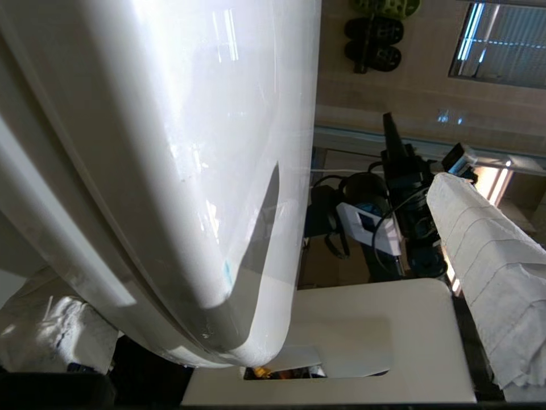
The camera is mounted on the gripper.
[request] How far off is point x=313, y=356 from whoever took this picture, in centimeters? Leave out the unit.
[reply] 38.2
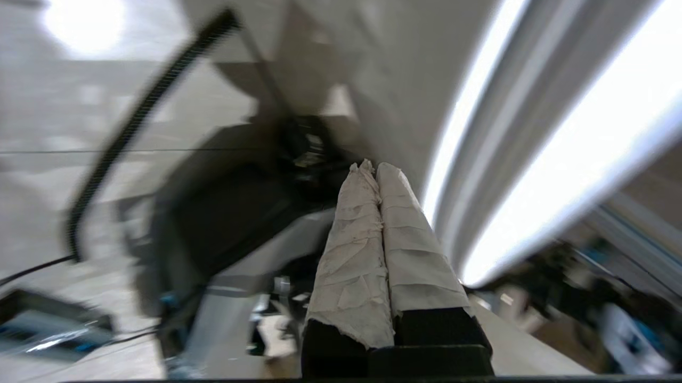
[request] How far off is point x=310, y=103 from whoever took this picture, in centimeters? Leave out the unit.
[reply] 62.6
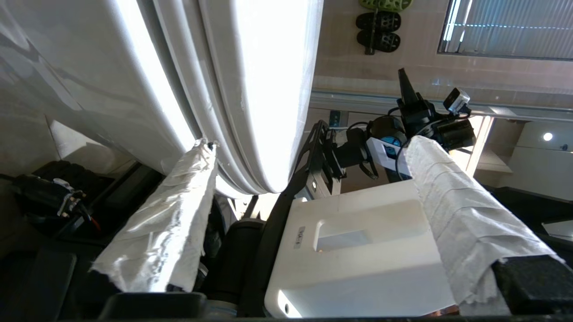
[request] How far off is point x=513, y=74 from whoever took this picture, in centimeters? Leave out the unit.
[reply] 157.1
